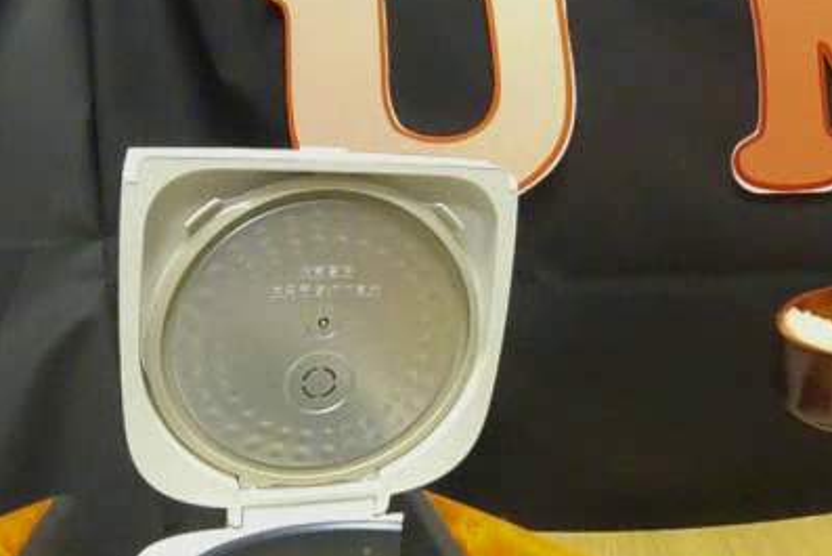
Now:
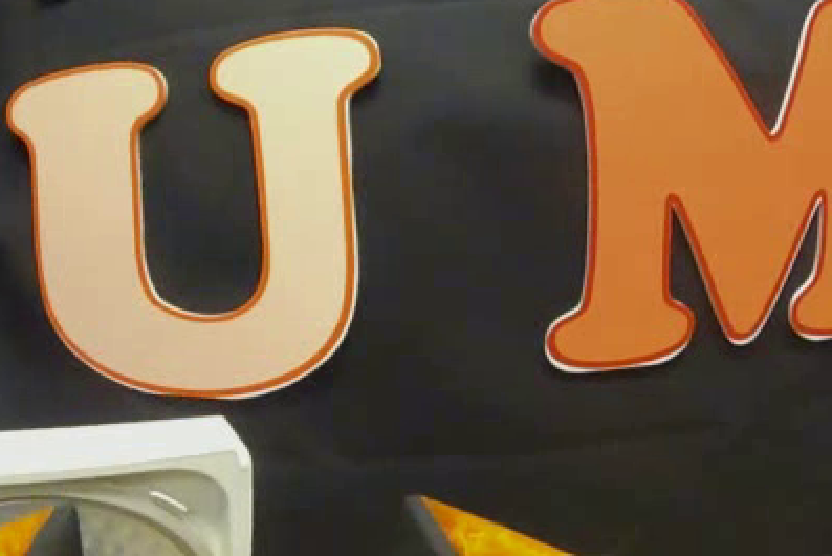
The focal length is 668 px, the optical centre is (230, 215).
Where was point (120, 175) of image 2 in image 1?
[368, 24]
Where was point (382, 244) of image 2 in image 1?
[593, 73]
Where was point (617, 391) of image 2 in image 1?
[794, 215]
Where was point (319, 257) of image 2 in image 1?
[542, 83]
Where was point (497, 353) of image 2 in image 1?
[692, 172]
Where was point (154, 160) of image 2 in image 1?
[396, 13]
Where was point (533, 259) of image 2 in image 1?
[715, 91]
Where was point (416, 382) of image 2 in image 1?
[625, 200]
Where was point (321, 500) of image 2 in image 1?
[535, 320]
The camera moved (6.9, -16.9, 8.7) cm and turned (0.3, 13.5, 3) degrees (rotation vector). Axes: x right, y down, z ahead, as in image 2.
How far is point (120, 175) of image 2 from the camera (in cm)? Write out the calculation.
Same point in image 1: (368, 24)
Lens distortion: too large to triangulate
Depth by eye ≈ 56.4 cm
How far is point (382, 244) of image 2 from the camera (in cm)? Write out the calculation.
Same point in image 1: (593, 73)
Lens distortion: too large to triangulate
Depth by eye ≈ 47.9 cm
